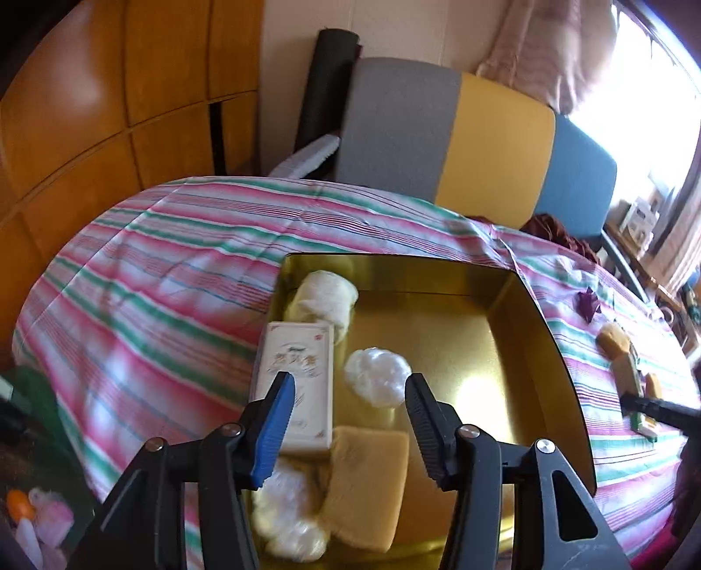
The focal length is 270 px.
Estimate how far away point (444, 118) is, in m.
0.702
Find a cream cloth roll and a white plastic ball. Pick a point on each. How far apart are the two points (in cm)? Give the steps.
Cream cloth roll: at (324, 298), depth: about 24.3 cm
White plastic ball: at (377, 382), depth: about 19.8 cm
Offset across the image: about 7.7 cm
Depth offset = 24.3 - 19.8 = 4.5 cm
Straight-line distance = sqrt(offset across the image^2 + depth offset^2) = sqrt(7.7^2 + 4.5^2) = 8.9 cm
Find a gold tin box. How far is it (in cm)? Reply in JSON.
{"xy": [517, 307], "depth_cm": 27.8}
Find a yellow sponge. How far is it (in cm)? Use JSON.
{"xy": [364, 487], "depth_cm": 13.0}
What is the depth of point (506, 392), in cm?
23.6
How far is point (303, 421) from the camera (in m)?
0.157
